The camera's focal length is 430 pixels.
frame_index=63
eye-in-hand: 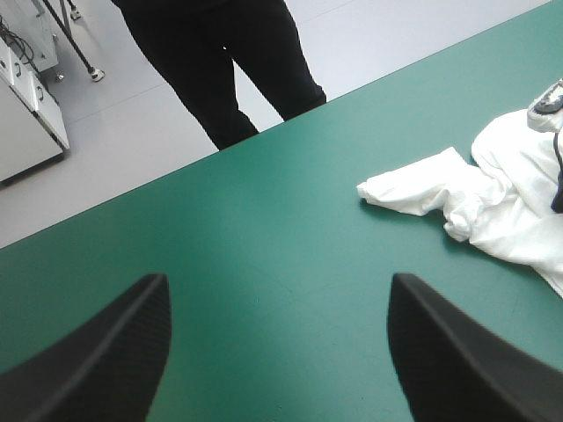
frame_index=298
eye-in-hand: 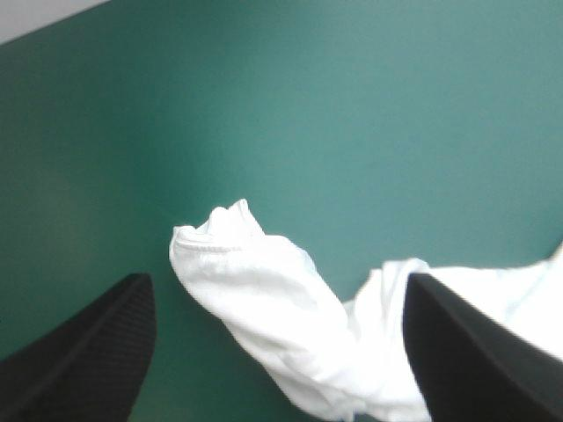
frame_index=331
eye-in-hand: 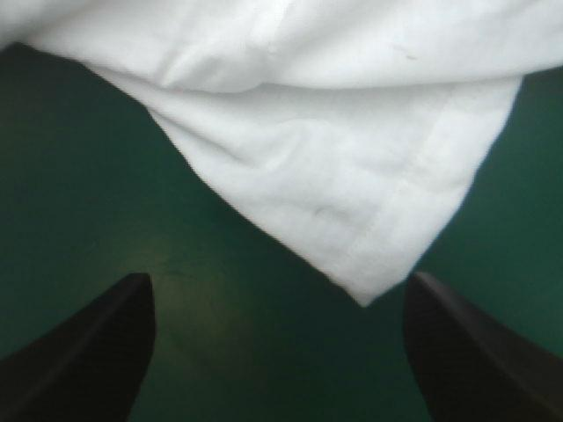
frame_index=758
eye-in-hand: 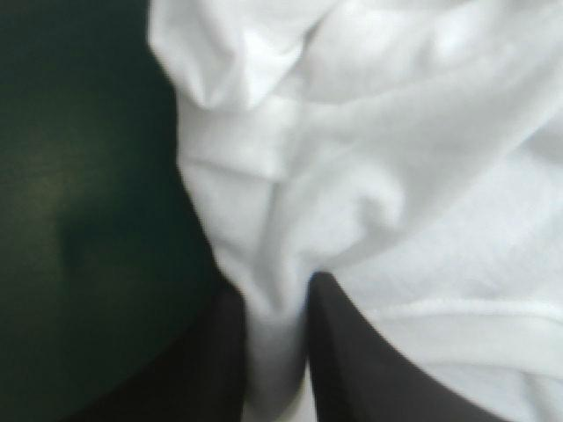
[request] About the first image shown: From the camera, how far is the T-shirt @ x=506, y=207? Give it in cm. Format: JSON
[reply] {"answer_cm": 55.2}
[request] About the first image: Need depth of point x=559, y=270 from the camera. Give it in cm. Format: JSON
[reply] {"answer_cm": 48.7}
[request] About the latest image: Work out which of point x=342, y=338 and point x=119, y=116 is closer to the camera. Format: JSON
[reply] {"answer": "point x=342, y=338"}
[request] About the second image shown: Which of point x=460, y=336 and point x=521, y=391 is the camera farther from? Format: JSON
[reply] {"answer": "point x=460, y=336"}
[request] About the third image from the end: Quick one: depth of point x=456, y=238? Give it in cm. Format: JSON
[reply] {"answer_cm": 32.7}
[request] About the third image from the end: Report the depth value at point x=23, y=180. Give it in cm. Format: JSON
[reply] {"answer_cm": 38.3}
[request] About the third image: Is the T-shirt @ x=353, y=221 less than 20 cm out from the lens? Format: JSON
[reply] {"answer": true}
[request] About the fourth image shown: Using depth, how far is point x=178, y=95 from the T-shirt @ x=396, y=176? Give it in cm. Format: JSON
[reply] {"answer_cm": 6.1}
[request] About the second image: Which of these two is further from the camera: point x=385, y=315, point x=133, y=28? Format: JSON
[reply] {"answer": "point x=133, y=28"}
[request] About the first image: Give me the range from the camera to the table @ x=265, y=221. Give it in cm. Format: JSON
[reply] {"answer_cm": 63.5}
